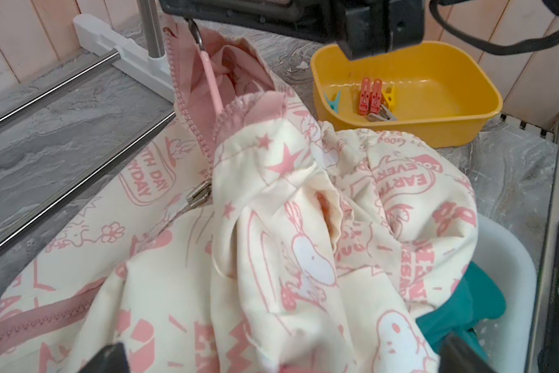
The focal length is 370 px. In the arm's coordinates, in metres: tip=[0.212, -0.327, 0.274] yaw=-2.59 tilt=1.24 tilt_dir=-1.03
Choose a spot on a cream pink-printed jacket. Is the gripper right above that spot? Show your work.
Cream pink-printed jacket: at (277, 207)
Going straight down, the gripper lands: below the picture
Gap right in the picture ≈ -0.001 m
Gap up in the picture ≈ 0.065 m
Picture right, in the arm's axes = (cos(yaw), sin(yaw)) = (cos(-2.59), sin(-2.59)) = (-0.852, -0.524)
Picture up, in the arm's axes = (-sin(yaw), cos(yaw)) = (0.524, -0.852)
Move = gap right × picture right + gap up × picture up = -0.001 × (-0.852, -0.524) + 0.065 × (0.524, -0.852) = (0.035, -0.055) m
Goal = tip + move = (0.212, -0.327) + (0.035, -0.055) = (0.247, -0.382) m
Distance to move = √(0.035² + (-0.055)²) = 0.065 m
Lined up (within 0.02 m)? 0.065 ≥ 0.02, so no
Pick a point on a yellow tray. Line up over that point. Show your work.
Yellow tray: at (449, 128)
Going straight down, the gripper lands: below the picture
Gap right in the picture ≈ 0.218 m
Gap up in the picture ≈ 0.312 m
Picture right, in the arm's axes = (cos(yaw), sin(yaw)) = (cos(-2.59), sin(-2.59)) = (-0.852, -0.524)
Picture up, in the arm's axes = (-sin(yaw), cos(yaw)) = (0.524, -0.852)
Move = gap right × picture right + gap up × picture up = 0.218 × (-0.852, -0.524) + 0.312 × (0.524, -0.852) = (-0.022, -0.380) m
Goal = tip + move = (0.212, -0.327) + (-0.022, -0.380) = (0.190, -0.707) m
Distance to move = √((-0.022)² + (-0.380)²) = 0.381 m
Lined up before moving (within 0.02 m)? 0.381 ≥ 0.02, so no
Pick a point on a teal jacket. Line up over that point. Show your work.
Teal jacket: at (466, 299)
Going straight down, the gripper lands: below the picture
Gap right in the picture ≈ 0.129 m
Gap up in the picture ≈ 0.074 m
Picture right, in the arm's axes = (cos(yaw), sin(yaw)) = (cos(-2.59), sin(-2.59)) = (-0.852, -0.524)
Picture up, in the arm's axes = (-sin(yaw), cos(yaw)) = (0.524, -0.852)
Move = gap right × picture right + gap up × picture up = 0.129 × (-0.852, -0.524) + 0.074 × (0.524, -0.852) = (-0.071, -0.131) m
Goal = tip + move = (0.212, -0.327) + (-0.071, -0.131) = (0.141, -0.458) m
Distance to move = √((-0.071)² + (-0.131)²) = 0.149 m
Lined up before moving (within 0.02 m)? 0.149 ≥ 0.02, so no
